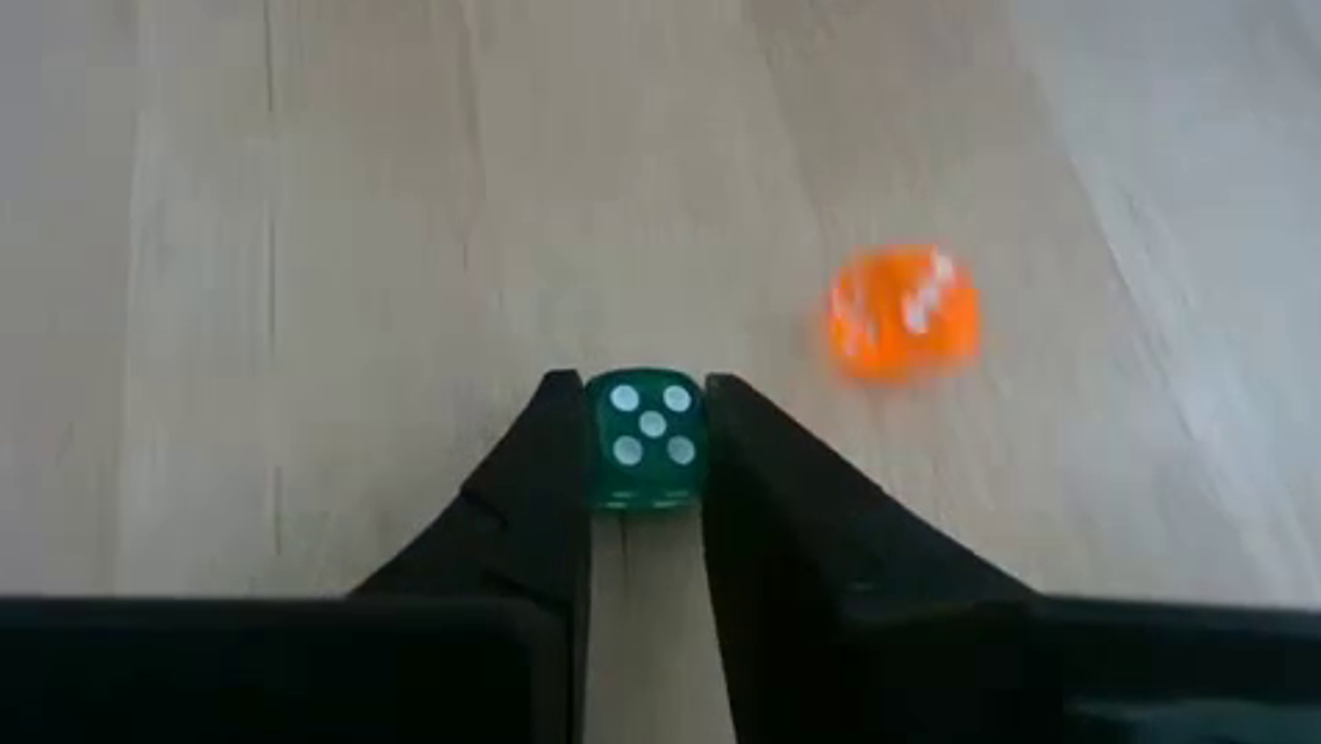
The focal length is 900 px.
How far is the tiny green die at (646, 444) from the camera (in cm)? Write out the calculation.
Actual size ~ 1.6 cm
Opposite edges: (646, 370), (646, 509)
Size in the image = 509 - 370 = 139 px
Distance from the camera = focal length * actual size / size in the image = 900 * 1.6 / 139 = 10.4 cm
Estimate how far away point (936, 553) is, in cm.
6.5
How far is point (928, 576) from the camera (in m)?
0.062
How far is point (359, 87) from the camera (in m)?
0.137
